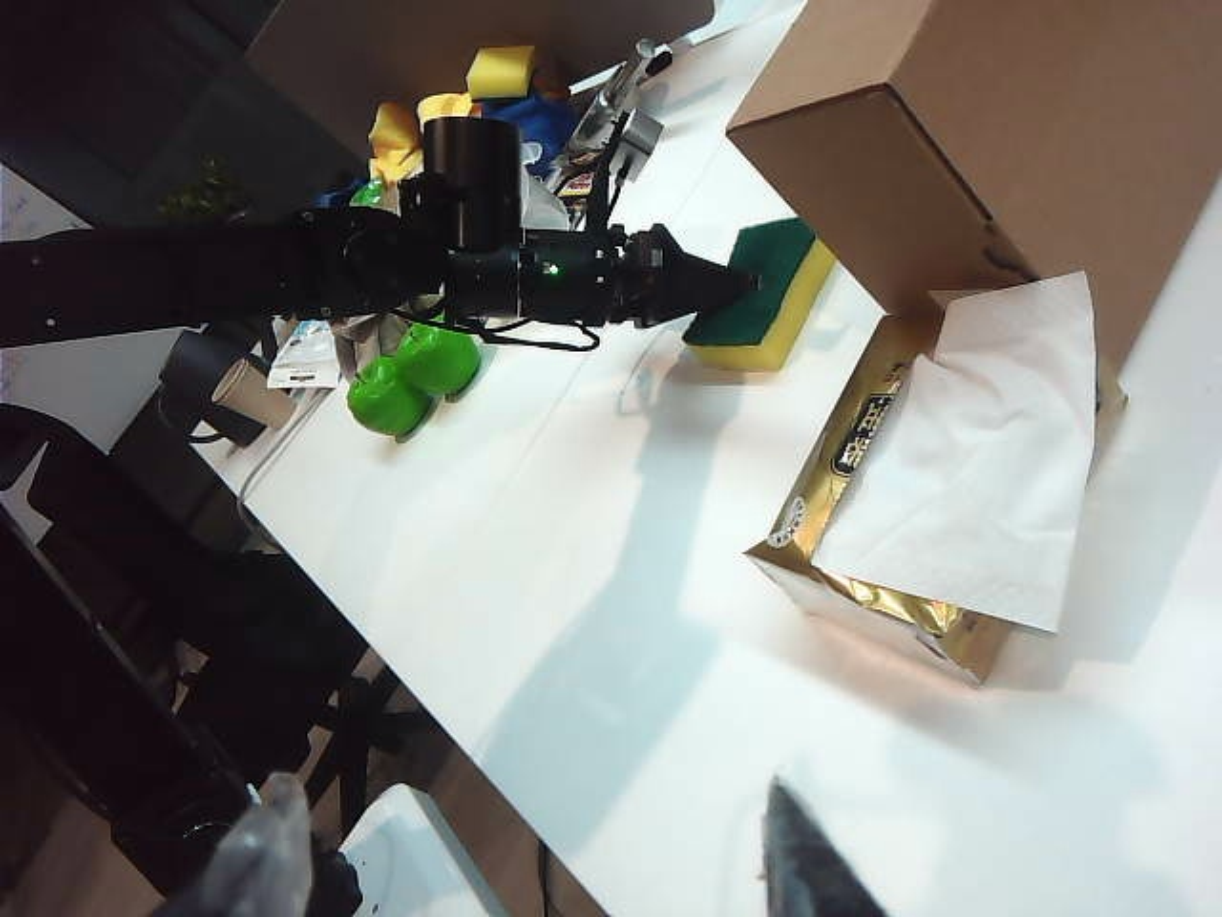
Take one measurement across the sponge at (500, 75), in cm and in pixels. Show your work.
Real size ~ 6.3 cm
Edges: (500, 46), (500, 98)
Size in pixels = 98 - 46 = 52 px
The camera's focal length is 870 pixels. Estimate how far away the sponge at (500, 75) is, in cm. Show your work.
Distance from the camera = focal length * real size / size in pixels = 870 * 6.3 / 52 = 105.4 cm
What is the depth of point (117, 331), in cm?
42.8
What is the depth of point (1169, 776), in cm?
27.5
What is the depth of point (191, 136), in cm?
349.5
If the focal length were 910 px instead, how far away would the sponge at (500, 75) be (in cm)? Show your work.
Distance from the camera = focal length * real size / size in pixels = 910 * 6.3 / 52 = 110.2 cm
